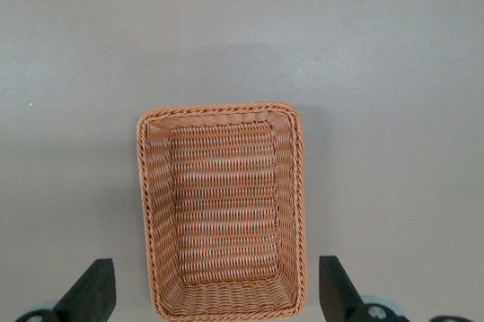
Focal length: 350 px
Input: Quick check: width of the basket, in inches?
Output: 9.5
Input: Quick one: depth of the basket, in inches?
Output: 22.5
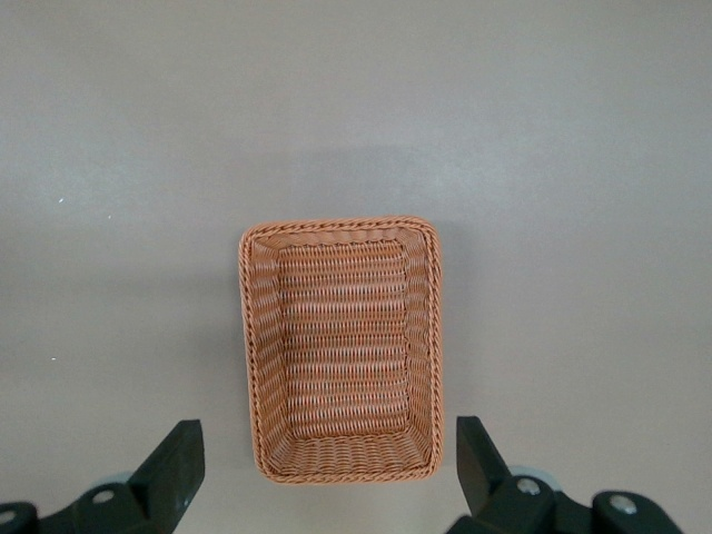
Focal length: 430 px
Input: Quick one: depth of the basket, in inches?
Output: 22.9
